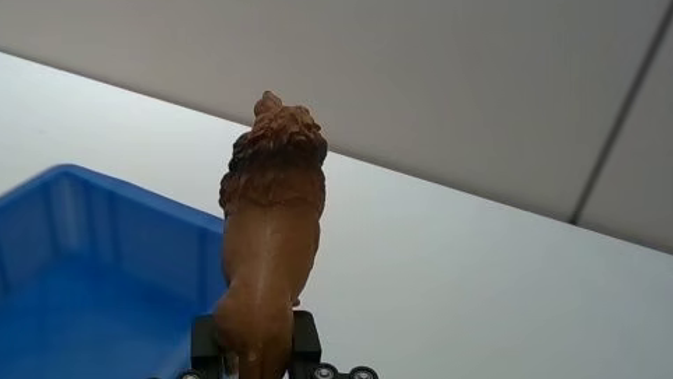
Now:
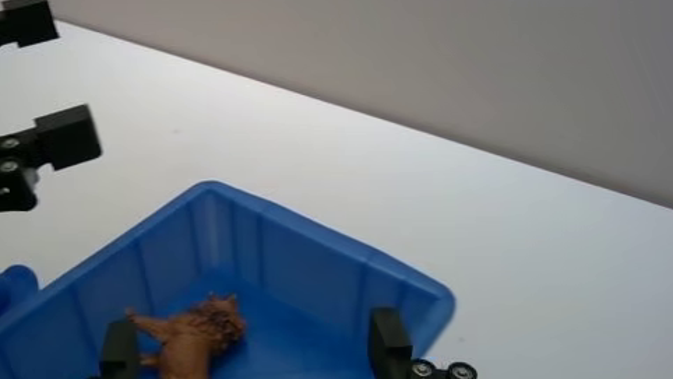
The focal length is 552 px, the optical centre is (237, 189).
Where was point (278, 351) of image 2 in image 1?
[130, 318]
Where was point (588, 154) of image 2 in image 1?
[407, 149]
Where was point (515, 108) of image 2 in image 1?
[349, 110]
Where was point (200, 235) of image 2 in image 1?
[57, 216]
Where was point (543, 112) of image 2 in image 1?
[371, 113]
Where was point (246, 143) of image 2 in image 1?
[111, 142]
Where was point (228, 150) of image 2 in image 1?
[93, 148]
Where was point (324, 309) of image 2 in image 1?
[173, 278]
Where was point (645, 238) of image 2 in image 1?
[448, 215]
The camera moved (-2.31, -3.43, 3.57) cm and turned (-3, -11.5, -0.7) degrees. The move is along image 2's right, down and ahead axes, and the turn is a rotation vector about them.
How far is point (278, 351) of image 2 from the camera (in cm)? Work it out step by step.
Match in image 1: (130, 318)
Lens distortion: small
Corrected for the turn = (130, 318) rotated by (3, 11.5, 0.7) degrees = (241, 285)
Disparity in y = 285 - 351 = -66 px
Pixels from centre = 285 - 189 = 96 px
Depth = (focal length * move down - pixels from centre * move ahead) / disparity = (552 * (-3.43) - 96 * 3.57) / (-66) = (-1893.36 - 342.72) / (-66) = -2236.08 / (-66) = 33.9 cm
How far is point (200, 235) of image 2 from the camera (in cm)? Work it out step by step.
Match in image 1: (57, 216)
Lens distortion: small
Corrected for the turn = (57, 216) rotated by (3, 11.5, 0.7) degrees = (174, 185)
Disparity in y = 185 - 235 = -50 px
Pixels from centre = 185 - 189 = -4 px
Depth = (focal length * move down - pixels from centre * move ahead) / disparity = (552 * (-3.43) - (-4) * 3.57) / (-50) = (-1893.36 - (-14.28)) / (-50) = -1879.08 / (-50) = 37.6 cm
